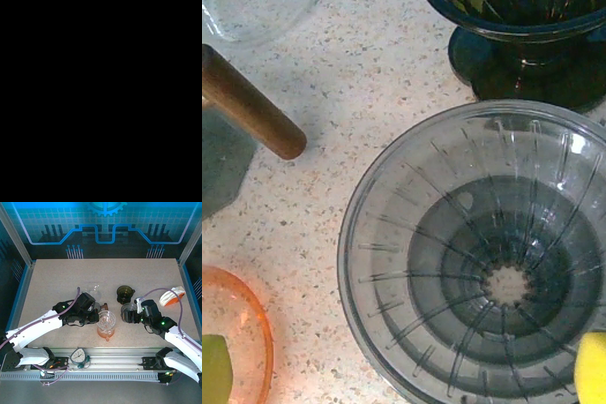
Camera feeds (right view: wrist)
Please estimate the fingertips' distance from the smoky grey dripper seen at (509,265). 0.134 metres.
